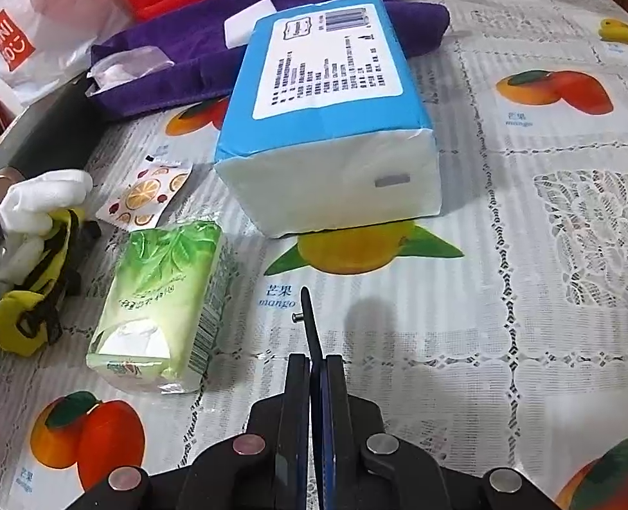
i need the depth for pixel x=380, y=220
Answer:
Approximately 7.1 inches.
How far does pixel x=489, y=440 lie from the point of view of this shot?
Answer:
Approximately 4.6 inches.
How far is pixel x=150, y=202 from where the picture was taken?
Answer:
Approximately 9.2 inches.
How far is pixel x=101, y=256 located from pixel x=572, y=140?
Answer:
Approximately 11.4 inches.
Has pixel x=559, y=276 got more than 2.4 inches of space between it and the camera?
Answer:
Yes.
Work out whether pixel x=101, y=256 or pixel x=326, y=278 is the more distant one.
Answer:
Pixel x=101, y=256.
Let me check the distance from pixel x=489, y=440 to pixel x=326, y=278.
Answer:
Approximately 3.7 inches.
